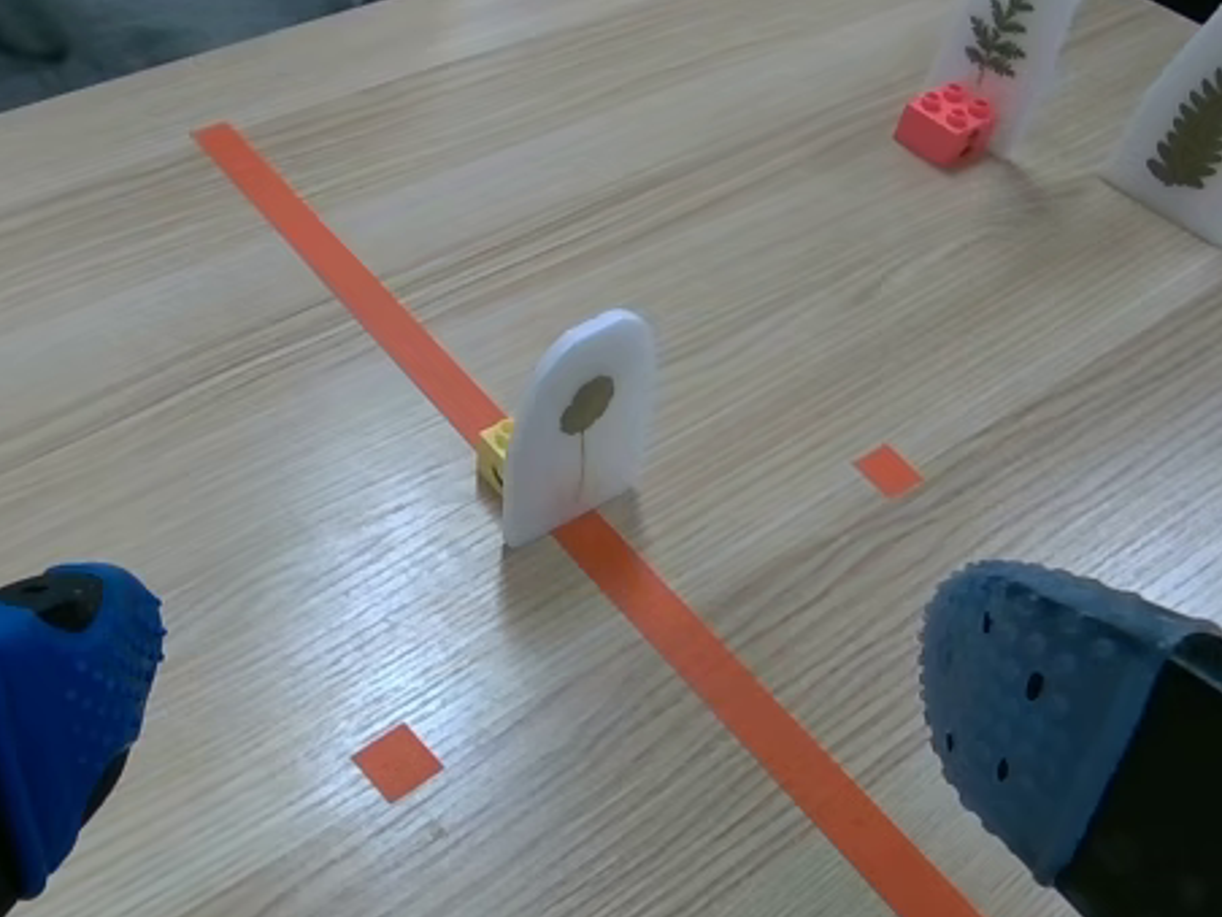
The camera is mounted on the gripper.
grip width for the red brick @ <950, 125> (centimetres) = 4
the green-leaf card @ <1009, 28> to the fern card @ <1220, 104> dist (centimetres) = 9
